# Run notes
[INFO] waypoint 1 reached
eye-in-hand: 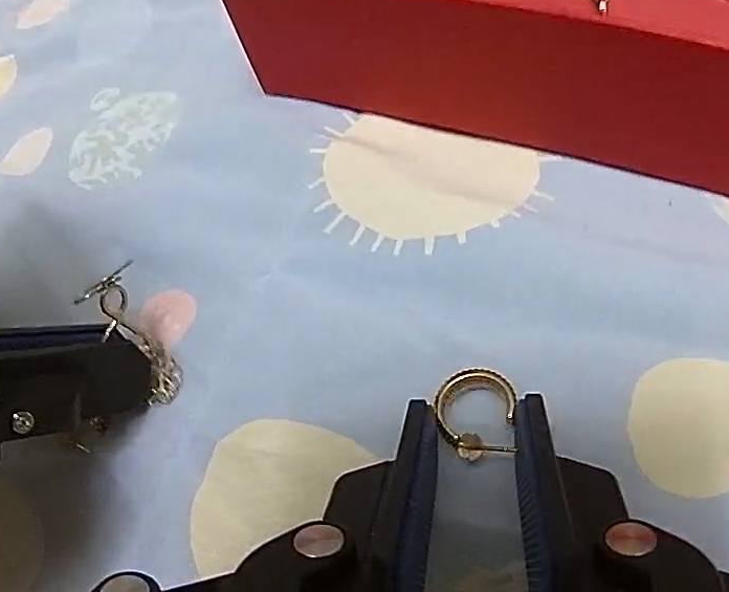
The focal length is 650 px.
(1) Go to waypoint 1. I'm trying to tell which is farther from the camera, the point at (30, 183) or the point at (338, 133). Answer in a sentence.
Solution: It would be the point at (30, 183).
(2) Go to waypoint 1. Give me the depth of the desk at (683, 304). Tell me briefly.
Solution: About 137 millimetres from the camera.
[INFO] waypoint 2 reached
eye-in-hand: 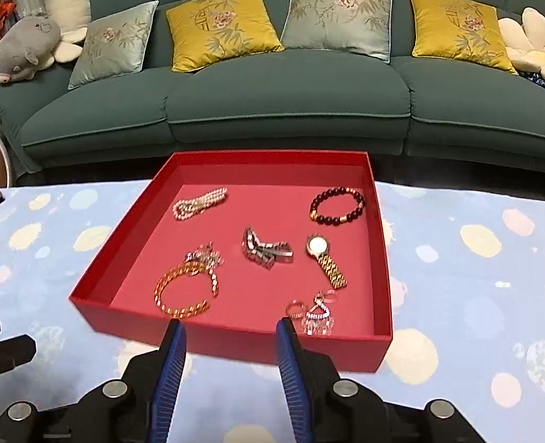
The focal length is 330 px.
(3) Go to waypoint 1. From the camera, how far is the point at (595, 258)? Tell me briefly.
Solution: 149 millimetres, roughly.
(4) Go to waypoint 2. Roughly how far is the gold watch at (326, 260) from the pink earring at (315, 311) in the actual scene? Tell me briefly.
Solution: Best guess: 54 millimetres.
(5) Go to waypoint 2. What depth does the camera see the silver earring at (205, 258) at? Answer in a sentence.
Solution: I'd say 312 millimetres.
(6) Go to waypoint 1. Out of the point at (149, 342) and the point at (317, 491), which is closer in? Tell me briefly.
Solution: Should be the point at (317, 491).
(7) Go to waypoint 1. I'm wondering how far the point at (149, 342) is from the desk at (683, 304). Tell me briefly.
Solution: ~137 millimetres
